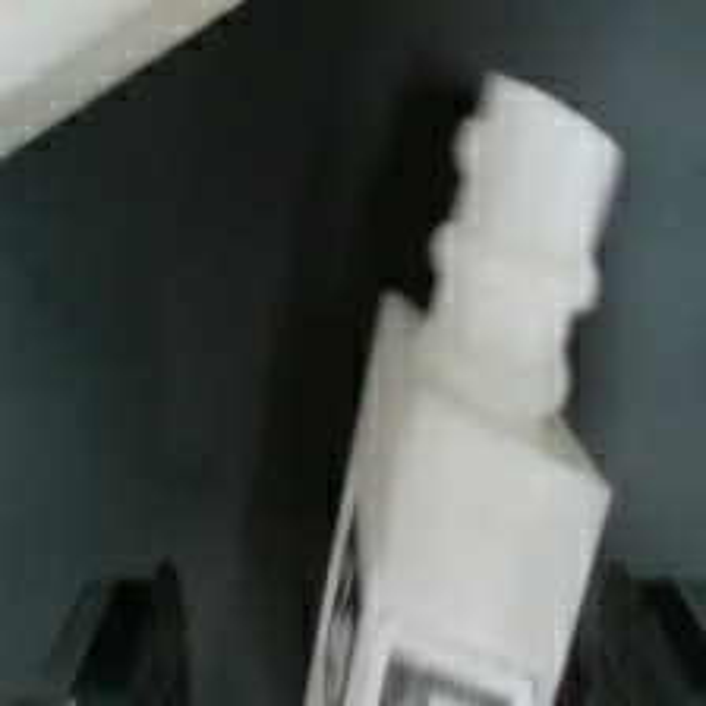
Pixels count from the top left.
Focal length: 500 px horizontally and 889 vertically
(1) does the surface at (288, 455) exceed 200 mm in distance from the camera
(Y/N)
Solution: N.
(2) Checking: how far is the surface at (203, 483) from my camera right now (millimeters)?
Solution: ~93 mm.
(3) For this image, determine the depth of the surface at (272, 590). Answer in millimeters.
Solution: ~98 mm.
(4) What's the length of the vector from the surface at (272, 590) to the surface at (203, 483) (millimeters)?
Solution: ~18 mm.
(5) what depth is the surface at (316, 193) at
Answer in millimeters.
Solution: ~87 mm.
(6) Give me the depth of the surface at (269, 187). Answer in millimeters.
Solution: ~86 mm.
